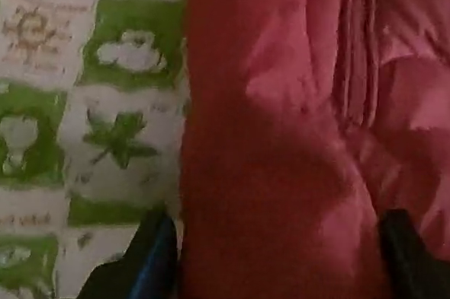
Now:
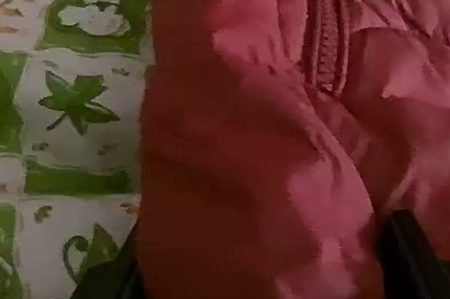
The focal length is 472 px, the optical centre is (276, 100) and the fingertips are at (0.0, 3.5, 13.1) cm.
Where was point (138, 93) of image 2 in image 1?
[177, 128]
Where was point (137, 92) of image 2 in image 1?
[176, 127]
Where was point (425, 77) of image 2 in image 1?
out of view
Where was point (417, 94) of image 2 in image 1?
[444, 123]
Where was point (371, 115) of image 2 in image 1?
[400, 145]
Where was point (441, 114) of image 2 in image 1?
out of view
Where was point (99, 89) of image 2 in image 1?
[139, 126]
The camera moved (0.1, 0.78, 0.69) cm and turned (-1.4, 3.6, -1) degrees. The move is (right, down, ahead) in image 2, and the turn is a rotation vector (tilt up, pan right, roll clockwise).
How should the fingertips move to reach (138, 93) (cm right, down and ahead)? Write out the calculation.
In image 1: (177, 128)
Lens distortion: small
With the camera's turn undone = (177, 128) rotated by (1.4, -3.6, 1) degrees = (145, 115)
Parallax in y = 115 - 93 = 22 px
Pixels from centre = 115 - 100 = 15 px
Depth = (focal length * move down - pixels from centre * move ahead) / parallax = (472 * 0.78 - 15 * 0.69) / 22 = (368.16 - 10.35) / 22 = 357.81 / 22 = 16.3 cm
Right of the camera = (x - centre x) * depth / focal length = (138 - 276) * 16.3 / 472 = -4.8 cm
Down from the camera = (y - centre y) * depth / focal length = (93 - 100) * 16.3 / 472 = -0.2 cm
From the fingertips = (right, down, depth) - fingertips = (-4.8, -0.2, 16.3) - (0.0, 3.5, 13.1) = (-4.8, -3.7, 3.2) cm
Between the fingers? no
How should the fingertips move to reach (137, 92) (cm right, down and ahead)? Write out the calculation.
In image 1: (176, 127)
Lens distortion: small
With the camera's turn undone = (176, 127) rotated by (1.4, -3.6, 1) degrees = (144, 114)
Parallax in y = 114 - 92 = 22 px
Pixels from centre = 114 - 100 = 14 px
Depth = (focal length * move down - pixels from centre * move ahead) / parallax = (472 * 0.78 - 14 * 0.69) / 22 = (368.16 - 9.66) / 22 = 358.5 / 22 = 16.3 cm
Right of the camera ~ -5.0 cm
Down from the camera ~ -0.3 cm
From the fingertips = (right, down, depth) - fingertips = (-5.0, -0.3, 16.3) - (0.0, 3.5, 13.1) = (-5.0, -3.8, 3.2) cm
Between the fingers? no
